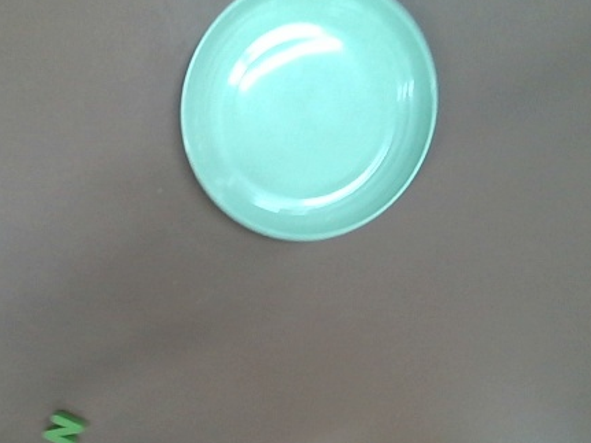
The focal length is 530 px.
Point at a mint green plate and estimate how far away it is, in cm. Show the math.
Pixel: (309, 100)
Edges: (181, 105), (436, 105)
Size in the image = 436 - 181 = 255 px
Real size ≈ 19.6 cm
Distance from the camera = focal length * real size / size in the image = 530 * 19.6 / 255 = 40.7 cm
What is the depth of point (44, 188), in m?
0.443
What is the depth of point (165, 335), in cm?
48.5
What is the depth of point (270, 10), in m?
0.402
